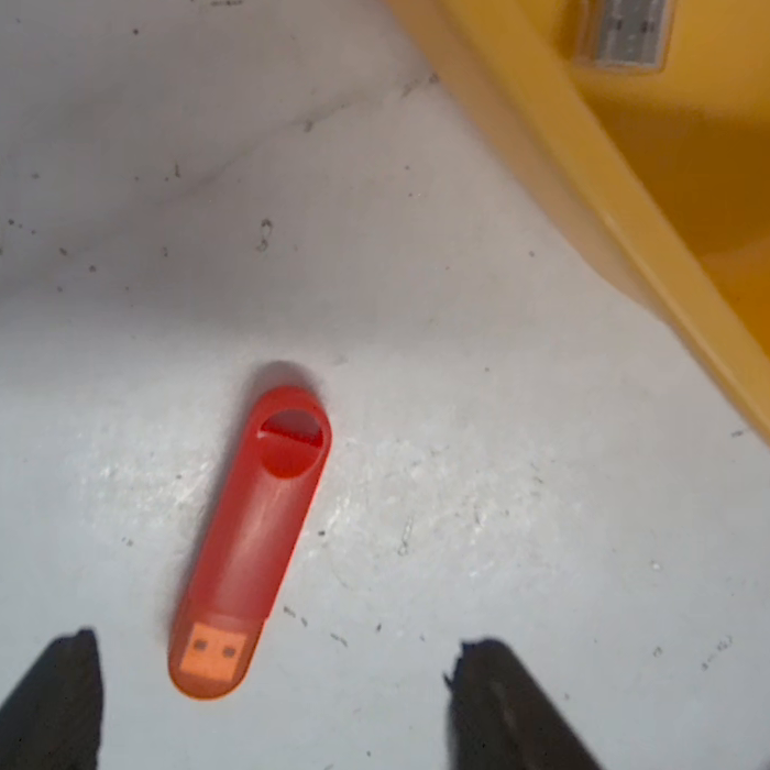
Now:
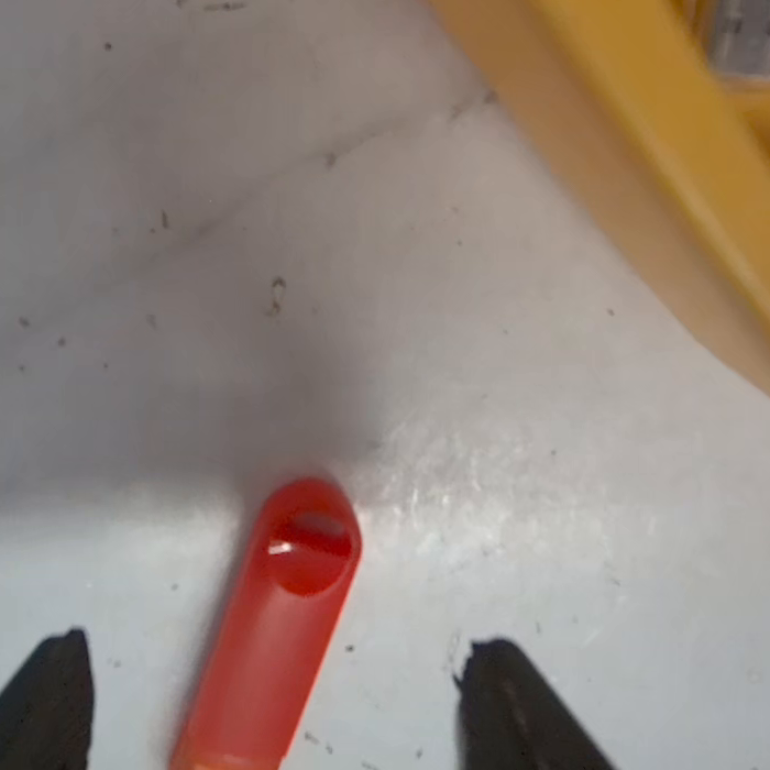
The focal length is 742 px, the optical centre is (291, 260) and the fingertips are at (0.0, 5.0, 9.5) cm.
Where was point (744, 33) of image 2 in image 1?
[624, 30]
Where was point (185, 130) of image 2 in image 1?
[194, 99]
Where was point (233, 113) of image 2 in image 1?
[232, 87]
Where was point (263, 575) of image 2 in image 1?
[251, 462]
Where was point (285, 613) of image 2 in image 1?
[269, 494]
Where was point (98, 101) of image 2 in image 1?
[125, 75]
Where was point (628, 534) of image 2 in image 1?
[548, 439]
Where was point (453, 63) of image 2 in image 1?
[405, 50]
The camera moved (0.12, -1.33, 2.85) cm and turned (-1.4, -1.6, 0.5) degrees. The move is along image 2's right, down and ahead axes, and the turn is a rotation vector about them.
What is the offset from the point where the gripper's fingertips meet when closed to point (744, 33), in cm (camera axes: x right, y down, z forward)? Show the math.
Match in image 1: (624, 30)
Lens distortion: small
With the camera's turn undone = (624, 30) rotated by (1.4, 1.6, -0.5) degrees = (650, 4)
Disparity in x = 650 - 744 = -94 px
Pixels from centre = 650 - 291 = 359 px
Depth = (focal length * move right - pixels from centre * move ahead) / disparity = (742 * 0.12 - 359 * 2.85) / (-94) = (89.04 - 1023.15) / (-94) = -934.11 / (-94) = 9.9 cm
Right of the camera: about 6.1 cm
Down from the camera: about -2.8 cm
From the fingertips = (right, down, depth) - fingertips = (6.1, -2.8, 9.9) - (0.0, 5.0, 9.5) = (6.1, -7.8, 0.4) cm
Between the fingers? no
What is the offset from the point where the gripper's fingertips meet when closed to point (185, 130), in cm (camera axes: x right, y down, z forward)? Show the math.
Match in image 1: (194, 99)
Lens distortion: small, but non-square pixels can throw off triangulation
Depth: about 10.6 cm
Right of the camera: about -1.5 cm
Down from the camera: about -1.7 cm
From the fingertips = (right, down, depth) - fingertips = (-1.5, -1.7, 10.6) - (0.0, 5.0, 9.5) = (-1.5, -6.7, 1.1) cm
Between the fingers? no
